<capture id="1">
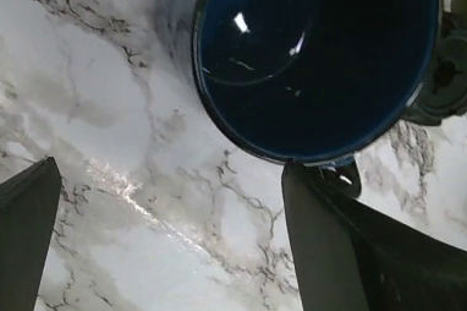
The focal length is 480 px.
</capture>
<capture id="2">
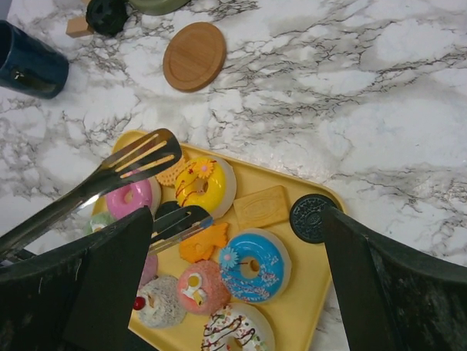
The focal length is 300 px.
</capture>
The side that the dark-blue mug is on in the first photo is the right.
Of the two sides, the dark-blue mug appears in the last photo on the left.
